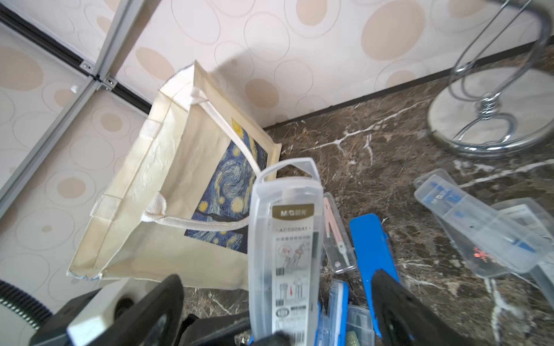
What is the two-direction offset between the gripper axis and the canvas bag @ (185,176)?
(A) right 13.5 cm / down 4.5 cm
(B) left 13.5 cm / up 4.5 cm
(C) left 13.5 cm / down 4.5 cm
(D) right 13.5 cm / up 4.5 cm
C
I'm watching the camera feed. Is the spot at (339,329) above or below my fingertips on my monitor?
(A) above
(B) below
B
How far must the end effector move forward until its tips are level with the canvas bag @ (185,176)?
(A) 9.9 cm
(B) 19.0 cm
B
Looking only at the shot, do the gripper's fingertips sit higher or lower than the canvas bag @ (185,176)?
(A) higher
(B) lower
B
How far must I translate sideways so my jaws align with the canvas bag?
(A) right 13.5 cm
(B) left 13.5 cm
B
